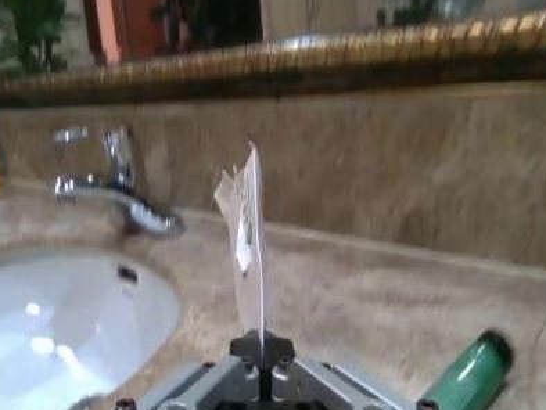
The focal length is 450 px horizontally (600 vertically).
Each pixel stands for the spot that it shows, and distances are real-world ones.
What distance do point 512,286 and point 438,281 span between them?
6.0 centimetres

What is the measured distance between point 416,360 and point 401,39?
0.235 meters

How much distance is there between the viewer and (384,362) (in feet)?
1.144

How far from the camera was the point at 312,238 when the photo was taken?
21.75 inches

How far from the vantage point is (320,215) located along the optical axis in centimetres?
55.3

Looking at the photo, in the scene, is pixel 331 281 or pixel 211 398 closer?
pixel 211 398

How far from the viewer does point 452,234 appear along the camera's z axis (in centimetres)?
46.9

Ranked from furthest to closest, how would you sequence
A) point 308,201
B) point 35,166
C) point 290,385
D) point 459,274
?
point 35,166 → point 308,201 → point 459,274 → point 290,385

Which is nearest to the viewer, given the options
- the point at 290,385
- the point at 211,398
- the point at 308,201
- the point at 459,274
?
the point at 211,398

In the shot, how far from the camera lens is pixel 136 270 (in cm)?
59.1

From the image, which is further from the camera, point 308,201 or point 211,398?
point 308,201

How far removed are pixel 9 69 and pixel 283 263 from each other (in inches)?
38.92

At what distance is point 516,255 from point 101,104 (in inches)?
25.52

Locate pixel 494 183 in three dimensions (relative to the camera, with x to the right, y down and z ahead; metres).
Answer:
(0.205, -0.015, 0.440)

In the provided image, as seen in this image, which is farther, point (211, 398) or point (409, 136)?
point (409, 136)

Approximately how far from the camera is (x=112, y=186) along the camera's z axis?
1.941 feet

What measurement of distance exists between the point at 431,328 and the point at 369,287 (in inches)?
3.10

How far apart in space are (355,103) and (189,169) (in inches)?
10.88

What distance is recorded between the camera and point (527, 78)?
0.411 m

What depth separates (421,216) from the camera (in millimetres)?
483

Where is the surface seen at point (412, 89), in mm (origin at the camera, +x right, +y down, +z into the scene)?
(139, -87, 468)

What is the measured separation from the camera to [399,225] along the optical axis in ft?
1.637

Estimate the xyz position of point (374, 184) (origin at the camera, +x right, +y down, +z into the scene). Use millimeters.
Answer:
(110, -16, 508)
